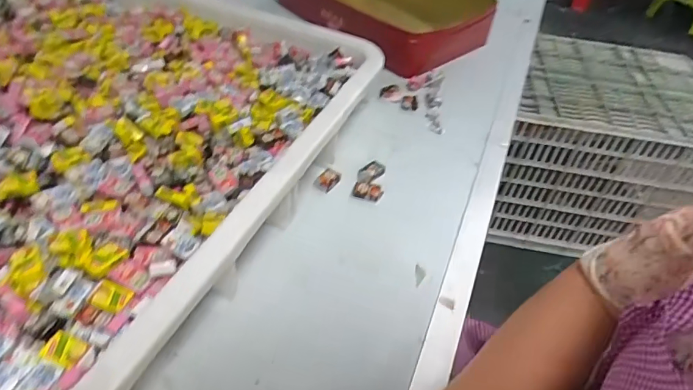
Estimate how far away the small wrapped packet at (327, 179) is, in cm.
44.8
